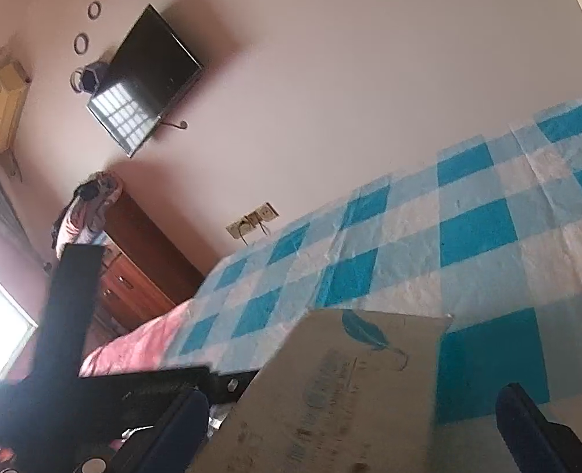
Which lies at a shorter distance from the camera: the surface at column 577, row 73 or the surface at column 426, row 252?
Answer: the surface at column 426, row 252
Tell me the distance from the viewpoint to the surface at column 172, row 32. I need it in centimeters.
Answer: 127.2 centimetres
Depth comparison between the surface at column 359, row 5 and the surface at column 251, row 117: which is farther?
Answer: the surface at column 251, row 117
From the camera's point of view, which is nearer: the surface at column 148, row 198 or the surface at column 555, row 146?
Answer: the surface at column 555, row 146
